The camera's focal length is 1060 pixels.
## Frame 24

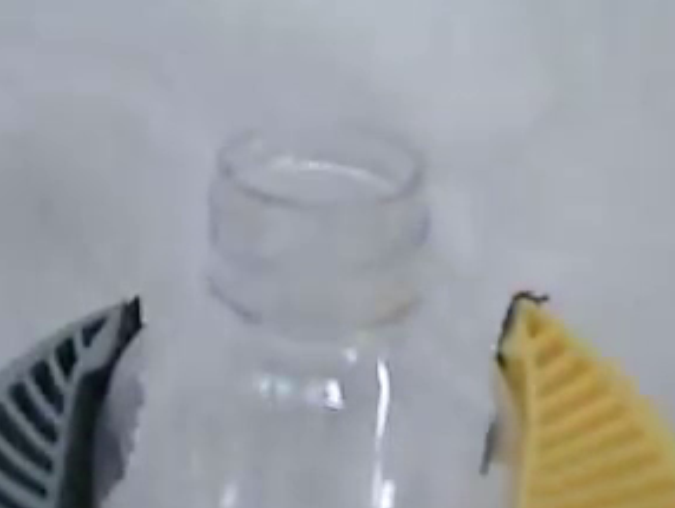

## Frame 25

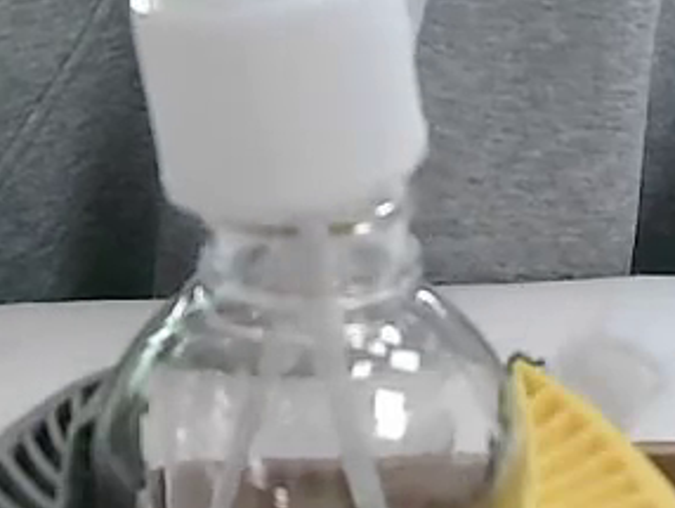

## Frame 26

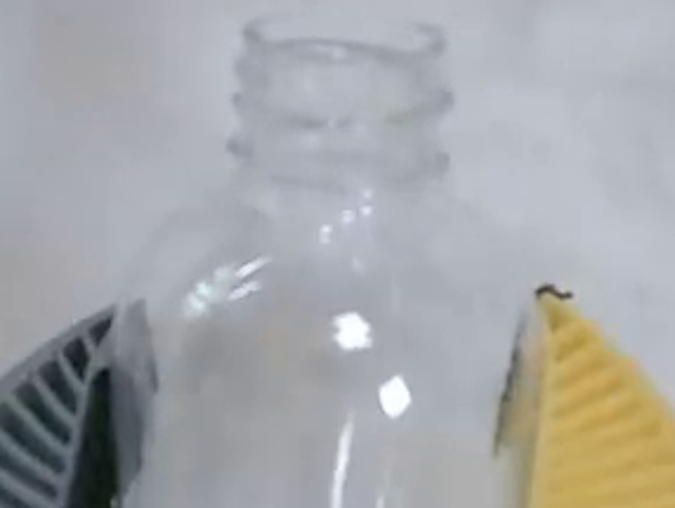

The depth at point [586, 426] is 109 mm.
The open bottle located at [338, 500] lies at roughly 110 mm from the camera.
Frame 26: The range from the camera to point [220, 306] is 112 mm.
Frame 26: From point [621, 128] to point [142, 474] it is 80 mm.
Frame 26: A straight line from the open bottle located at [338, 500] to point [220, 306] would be 23 mm long.
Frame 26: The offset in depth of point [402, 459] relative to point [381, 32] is -39 mm.
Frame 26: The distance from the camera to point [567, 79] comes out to 147 mm.
